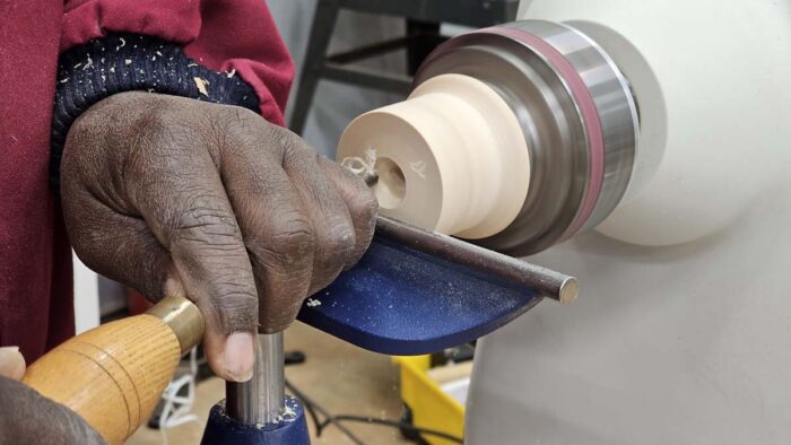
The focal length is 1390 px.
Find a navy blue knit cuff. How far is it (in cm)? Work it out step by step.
Location: (133, 75)
Edge pixels: (57, 93), (237, 77)
Apparent size = √((237 - 57)² + (93 - 77)²) = 181 px
Physical size ≈ 8.3 cm
Distance from the camera = focal length × physical size / apparent size = 1390 × 8.3 / 181 = 63.7 cm
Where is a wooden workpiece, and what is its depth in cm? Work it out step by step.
Location: (443, 158)
Edge pixels: (346, 129), (529, 183)
Apparent size = √((529 - 346)² + (183 - 129)²) = 191 px
Physical size ≈ 8.2 cm
Distance from the camera = focal length × physical size / apparent size = 1390 × 8.2 / 191 = 59.7 cm
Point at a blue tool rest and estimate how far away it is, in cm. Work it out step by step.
Location: (415, 303)
Edge pixels: (302, 307), (541, 298)
Apparent size = √((541 - 302)² + (307 - 298)²) = 239 px
Physical size ≈ 10.1 cm
Distance from the camera = focal length × physical size / apparent size = 1390 × 10.1 / 239 = 58.7 cm
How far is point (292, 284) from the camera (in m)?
0.543
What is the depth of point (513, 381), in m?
0.726
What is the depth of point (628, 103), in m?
0.616
